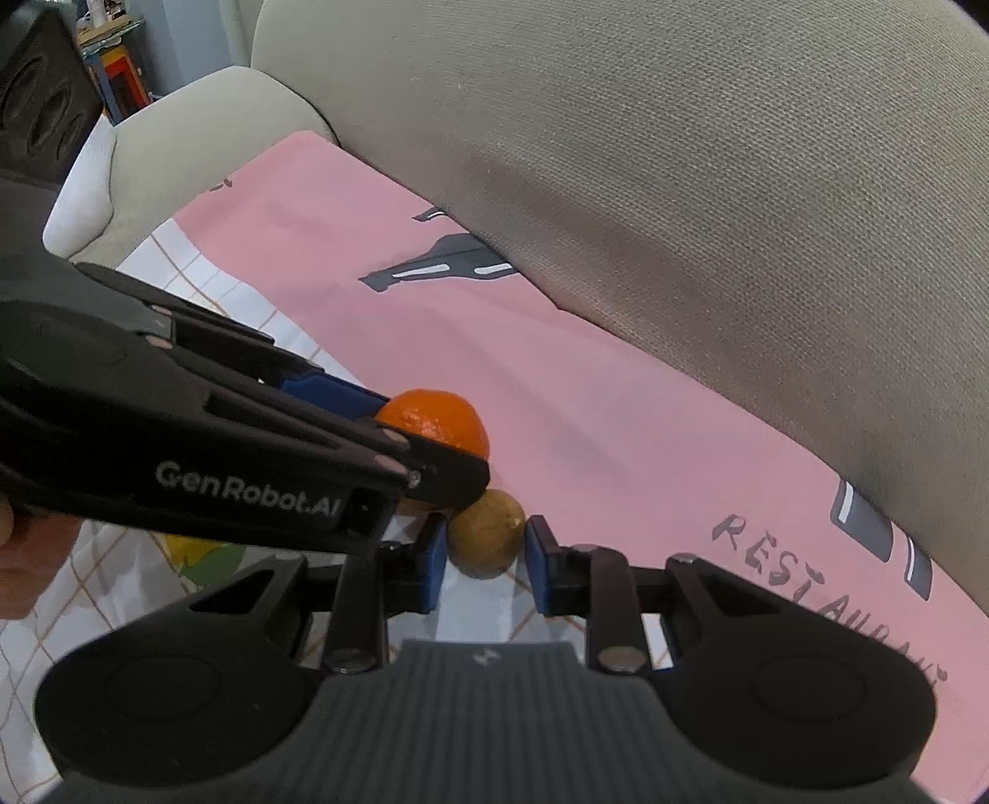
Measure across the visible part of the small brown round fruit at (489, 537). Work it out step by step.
Physical span ≈ 2.3 cm
Endpoints: (463, 510), (514, 562)
Apparent span = √((514 − 463)² + (562 − 510)²) = 73 px
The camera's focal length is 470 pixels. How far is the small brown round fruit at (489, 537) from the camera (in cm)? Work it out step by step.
Depth = focal length × physical span / apparent span = 470 × 2.3 / 73 = 14.8 cm
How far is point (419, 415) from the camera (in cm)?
15.3
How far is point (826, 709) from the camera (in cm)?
3.7
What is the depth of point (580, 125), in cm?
20.5
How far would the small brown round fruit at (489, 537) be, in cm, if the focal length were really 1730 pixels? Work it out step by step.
Depth = focal length × physical span / apparent span = 1730 × 2.3 / 73 = 54.5 cm
